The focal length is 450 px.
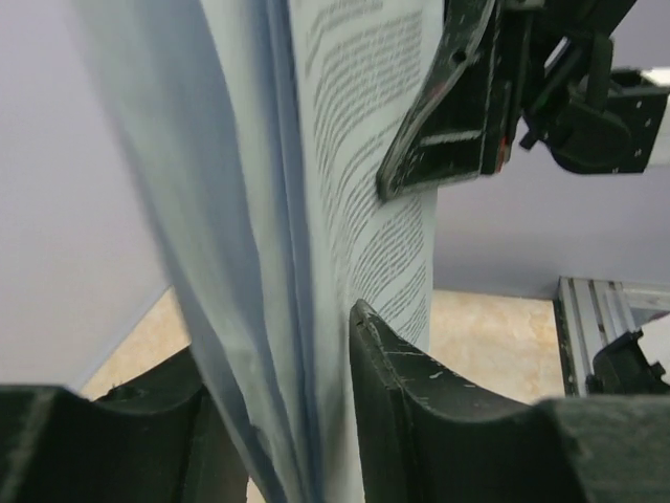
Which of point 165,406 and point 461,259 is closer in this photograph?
point 165,406

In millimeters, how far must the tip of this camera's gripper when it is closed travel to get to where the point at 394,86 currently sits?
110

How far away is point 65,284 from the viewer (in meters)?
0.688

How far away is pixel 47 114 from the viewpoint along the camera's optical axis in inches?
25.07

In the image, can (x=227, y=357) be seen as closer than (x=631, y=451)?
No

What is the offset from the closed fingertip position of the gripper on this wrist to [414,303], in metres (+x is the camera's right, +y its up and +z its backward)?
(0.057, -0.011, -0.123)

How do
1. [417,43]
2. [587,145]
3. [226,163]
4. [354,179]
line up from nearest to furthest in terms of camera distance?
[226,163]
[354,179]
[417,43]
[587,145]

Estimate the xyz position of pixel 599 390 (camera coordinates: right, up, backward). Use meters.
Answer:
(0.281, -0.148, -0.500)

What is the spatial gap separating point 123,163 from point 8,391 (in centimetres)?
85.7

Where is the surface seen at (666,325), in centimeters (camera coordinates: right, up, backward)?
(31.7, -7.1, -45.3)

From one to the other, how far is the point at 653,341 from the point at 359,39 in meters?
0.452

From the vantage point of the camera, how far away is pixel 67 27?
0.658 metres

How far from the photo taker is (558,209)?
74.2cm

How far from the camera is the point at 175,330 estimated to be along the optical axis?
2.618 ft

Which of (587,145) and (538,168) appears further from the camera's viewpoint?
(538,168)

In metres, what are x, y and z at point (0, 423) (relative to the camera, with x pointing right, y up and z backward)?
(-0.024, -0.013, -0.031)

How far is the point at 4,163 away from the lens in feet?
1.909

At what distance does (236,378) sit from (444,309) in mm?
714

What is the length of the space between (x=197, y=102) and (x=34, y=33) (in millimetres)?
721

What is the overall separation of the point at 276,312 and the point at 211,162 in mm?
36

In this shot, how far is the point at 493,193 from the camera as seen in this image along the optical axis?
2.490 feet

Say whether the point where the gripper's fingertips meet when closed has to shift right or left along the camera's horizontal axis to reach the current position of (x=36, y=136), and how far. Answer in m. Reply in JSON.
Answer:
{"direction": "left", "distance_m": 0.423}

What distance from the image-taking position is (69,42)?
0.665 meters

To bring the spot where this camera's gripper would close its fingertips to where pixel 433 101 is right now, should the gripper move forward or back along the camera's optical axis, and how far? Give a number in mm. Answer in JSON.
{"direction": "forward", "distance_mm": 73}

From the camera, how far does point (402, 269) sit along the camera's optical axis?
0.814 ft

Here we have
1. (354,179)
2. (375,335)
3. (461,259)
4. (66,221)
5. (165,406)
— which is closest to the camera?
(165,406)

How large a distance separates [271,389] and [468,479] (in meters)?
0.055
